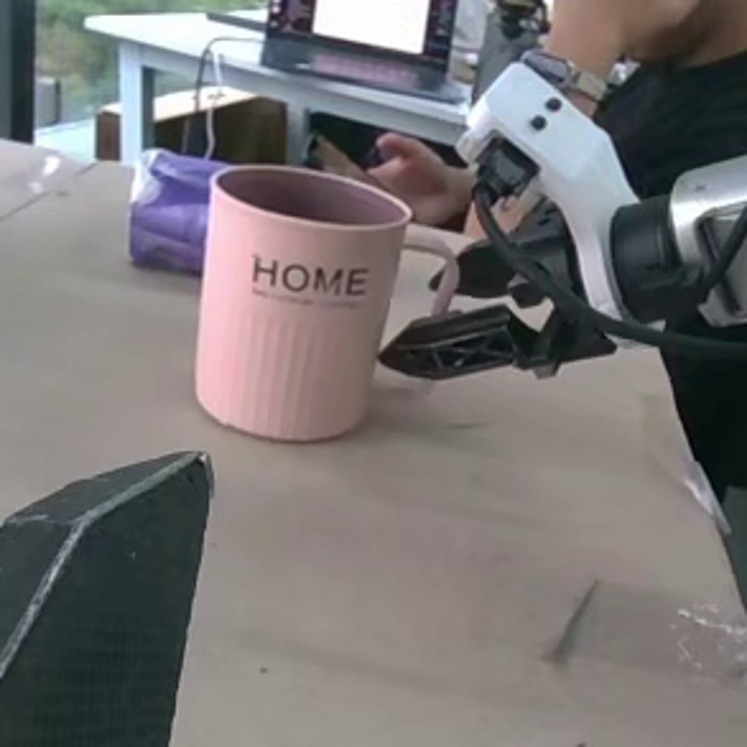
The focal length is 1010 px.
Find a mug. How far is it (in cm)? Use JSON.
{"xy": [304, 243], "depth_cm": 37.6}
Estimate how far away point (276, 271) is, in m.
0.38
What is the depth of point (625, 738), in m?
0.31
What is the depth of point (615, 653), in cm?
34.6
